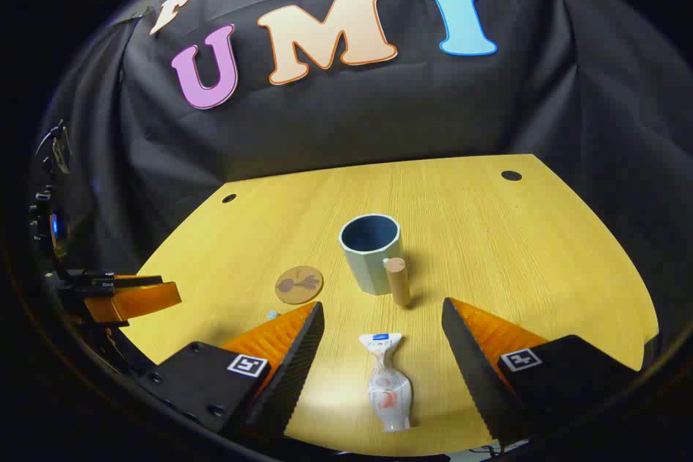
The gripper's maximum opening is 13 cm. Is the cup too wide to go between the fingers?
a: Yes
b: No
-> b
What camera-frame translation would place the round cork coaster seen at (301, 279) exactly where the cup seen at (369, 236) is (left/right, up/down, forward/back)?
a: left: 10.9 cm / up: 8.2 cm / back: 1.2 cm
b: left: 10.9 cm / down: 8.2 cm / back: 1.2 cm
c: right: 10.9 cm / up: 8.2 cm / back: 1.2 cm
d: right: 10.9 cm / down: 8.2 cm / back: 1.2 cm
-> c
